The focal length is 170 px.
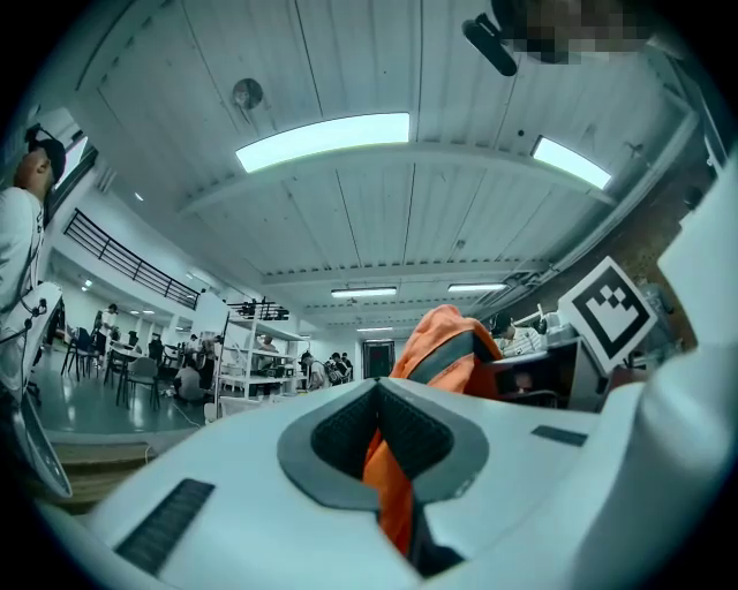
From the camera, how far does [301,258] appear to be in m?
2.67

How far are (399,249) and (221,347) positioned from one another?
118.89 inches

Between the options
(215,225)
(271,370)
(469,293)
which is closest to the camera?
(215,225)

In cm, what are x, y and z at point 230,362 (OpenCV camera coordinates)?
(-447.6, 225.5, 440.7)

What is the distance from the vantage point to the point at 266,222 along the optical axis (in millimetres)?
1932

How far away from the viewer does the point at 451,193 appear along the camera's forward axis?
64.95 inches

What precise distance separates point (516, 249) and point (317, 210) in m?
3.20

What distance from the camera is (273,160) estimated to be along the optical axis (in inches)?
37.27

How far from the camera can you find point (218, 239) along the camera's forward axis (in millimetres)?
2049

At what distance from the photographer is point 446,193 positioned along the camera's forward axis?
165.5 centimetres

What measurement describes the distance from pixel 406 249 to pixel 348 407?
264.3 centimetres

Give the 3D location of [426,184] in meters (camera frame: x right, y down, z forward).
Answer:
(0.567, -1.102, 1.581)

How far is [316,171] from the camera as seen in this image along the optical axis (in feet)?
4.03

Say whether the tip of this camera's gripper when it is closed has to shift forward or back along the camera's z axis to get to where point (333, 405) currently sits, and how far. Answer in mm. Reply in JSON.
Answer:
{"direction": "back", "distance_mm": 30}

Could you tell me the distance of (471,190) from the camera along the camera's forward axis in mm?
1595

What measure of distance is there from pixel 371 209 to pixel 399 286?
1.96 meters

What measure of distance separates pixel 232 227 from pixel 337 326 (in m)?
3.72

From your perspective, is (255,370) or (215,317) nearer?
(255,370)

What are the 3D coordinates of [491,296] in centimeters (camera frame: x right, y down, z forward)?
(288.7, 12.1, 367.0)

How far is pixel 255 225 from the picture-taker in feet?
6.35

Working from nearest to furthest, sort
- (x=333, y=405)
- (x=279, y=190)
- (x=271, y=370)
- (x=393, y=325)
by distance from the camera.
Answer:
1. (x=333, y=405)
2. (x=279, y=190)
3. (x=271, y=370)
4. (x=393, y=325)

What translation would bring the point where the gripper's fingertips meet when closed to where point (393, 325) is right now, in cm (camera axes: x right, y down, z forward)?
(58.4, 82.7, 431.9)

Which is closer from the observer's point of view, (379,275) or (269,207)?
(269,207)

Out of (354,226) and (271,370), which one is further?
(271,370)

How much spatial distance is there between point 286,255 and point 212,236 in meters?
1.16

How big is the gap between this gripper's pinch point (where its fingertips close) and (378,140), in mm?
1286

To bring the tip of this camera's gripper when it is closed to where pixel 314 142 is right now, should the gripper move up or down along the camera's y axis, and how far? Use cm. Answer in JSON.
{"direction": "up", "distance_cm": 101.1}
